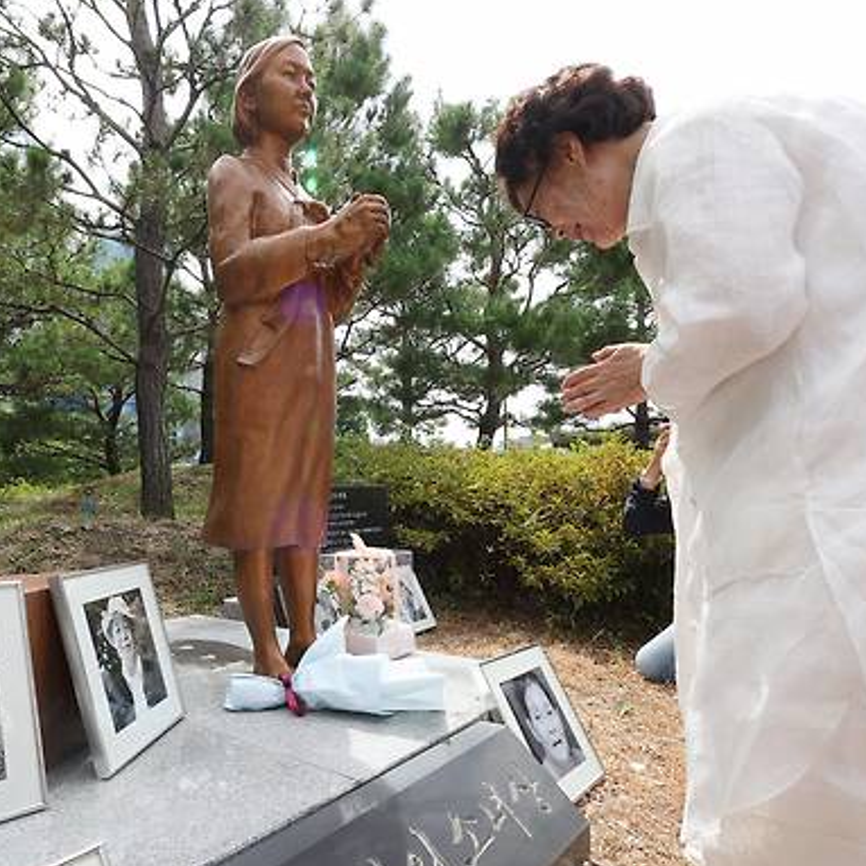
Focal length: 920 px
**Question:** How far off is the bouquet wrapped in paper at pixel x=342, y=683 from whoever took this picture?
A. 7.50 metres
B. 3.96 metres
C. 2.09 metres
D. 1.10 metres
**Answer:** C

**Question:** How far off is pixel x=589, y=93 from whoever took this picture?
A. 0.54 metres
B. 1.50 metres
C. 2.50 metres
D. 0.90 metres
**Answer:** B

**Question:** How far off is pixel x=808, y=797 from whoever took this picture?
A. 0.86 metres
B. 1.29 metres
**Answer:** B

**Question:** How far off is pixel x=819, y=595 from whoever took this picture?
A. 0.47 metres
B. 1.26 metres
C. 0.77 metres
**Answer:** B

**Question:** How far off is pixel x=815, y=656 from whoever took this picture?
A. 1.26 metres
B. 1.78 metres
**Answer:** A

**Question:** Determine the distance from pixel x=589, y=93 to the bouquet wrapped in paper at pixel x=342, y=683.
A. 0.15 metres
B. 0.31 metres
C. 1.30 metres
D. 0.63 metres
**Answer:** C

